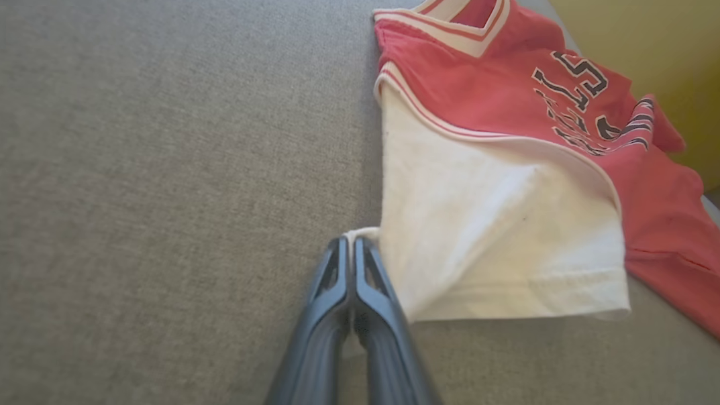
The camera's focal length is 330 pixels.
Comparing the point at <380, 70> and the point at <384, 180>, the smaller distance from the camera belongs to the point at <384, 180>.
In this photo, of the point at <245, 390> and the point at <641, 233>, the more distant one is the point at <641, 233>.
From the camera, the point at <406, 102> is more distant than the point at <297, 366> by 10 centimeters.
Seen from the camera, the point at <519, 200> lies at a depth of 14 centimeters.
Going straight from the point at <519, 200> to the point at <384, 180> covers 6 centimeters.
